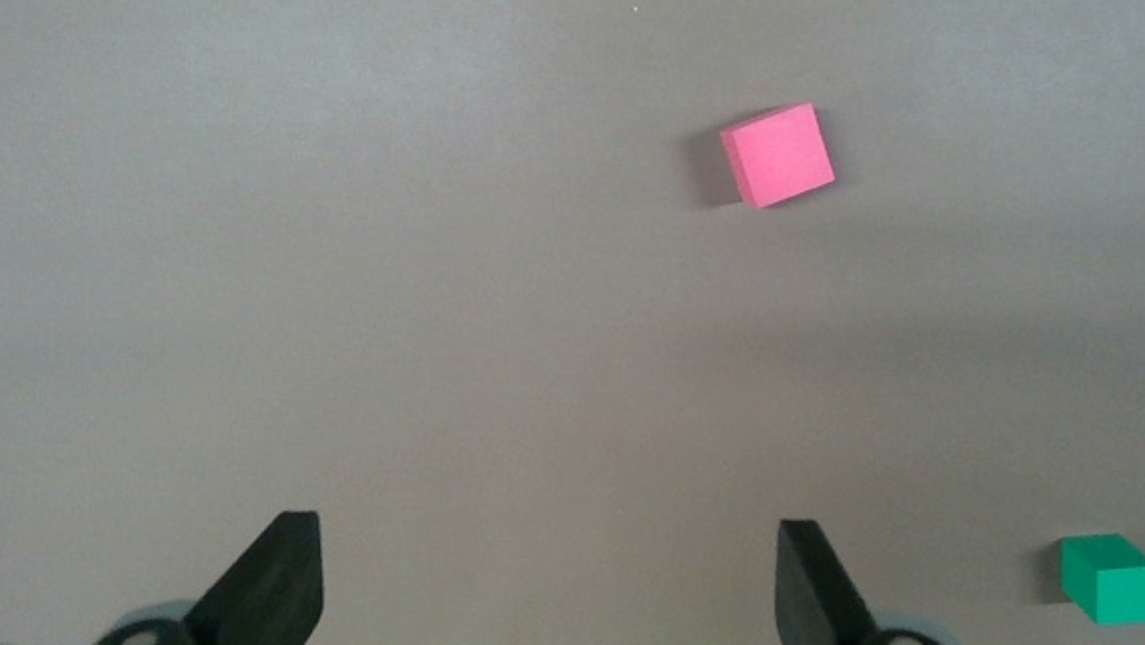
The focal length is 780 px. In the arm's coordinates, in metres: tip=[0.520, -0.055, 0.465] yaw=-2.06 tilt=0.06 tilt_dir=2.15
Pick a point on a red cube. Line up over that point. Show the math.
Red cube: pixel (777, 153)
Going straight down, the gripper lands at: (603, 264)
Offset right in the image ≈ 0.128 m
Offset up in the image ≈ 0.086 m
Image right, in the arm's axes = (cos(yaw), sin(yaw)) = (cos(-2.06), sin(-2.06)) = (-0.470, -0.883)
Image up, in the arm's axes = (-sin(yaw), cos(yaw)) = (0.883, -0.470)
Move = offset right × image right + offset up × image up = 0.128 × (-0.470, -0.883) + 0.086 × (0.883, -0.470) = (0.016, -0.153) m
Goal = tip + move = (0.520, -0.055) + (0.016, -0.153) = (0.536, -0.208) m
Distance to move = √(0.016² + (-0.153)²) = 0.154 m
Lined up before the move (within 0.02 m)? 0.154 ≥ 0.02, so no
